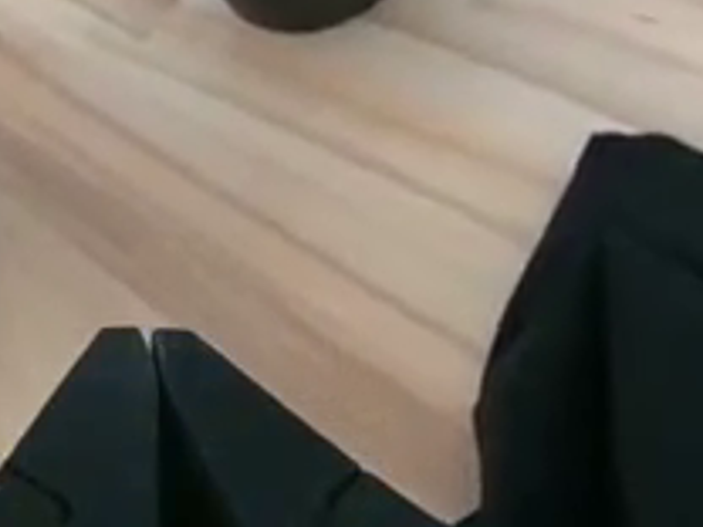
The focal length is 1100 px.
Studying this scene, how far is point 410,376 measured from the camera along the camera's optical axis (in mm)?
375

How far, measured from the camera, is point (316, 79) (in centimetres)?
44.2

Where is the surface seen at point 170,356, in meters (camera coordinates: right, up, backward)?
(-0.016, -0.008, -0.098)

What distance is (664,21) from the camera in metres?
0.424

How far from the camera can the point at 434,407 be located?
14.52 inches

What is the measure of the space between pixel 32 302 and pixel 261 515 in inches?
14.37

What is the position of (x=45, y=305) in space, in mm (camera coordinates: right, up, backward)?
(-117, -17, -414)

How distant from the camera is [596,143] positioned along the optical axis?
37.1 centimetres

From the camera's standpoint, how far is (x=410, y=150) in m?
0.418

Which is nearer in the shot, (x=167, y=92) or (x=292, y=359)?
(x=292, y=359)

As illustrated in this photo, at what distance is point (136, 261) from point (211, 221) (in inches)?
1.28

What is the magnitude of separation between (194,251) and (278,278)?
0.036m

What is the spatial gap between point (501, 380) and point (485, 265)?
8.0cm

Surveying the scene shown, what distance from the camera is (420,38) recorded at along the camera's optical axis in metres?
0.441

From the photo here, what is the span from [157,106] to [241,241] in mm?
80

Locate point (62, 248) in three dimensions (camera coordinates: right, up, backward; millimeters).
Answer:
(-114, 5, -427)

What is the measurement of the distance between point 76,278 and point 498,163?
0.161 m

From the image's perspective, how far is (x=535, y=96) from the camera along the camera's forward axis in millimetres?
419

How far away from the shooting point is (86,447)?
77mm
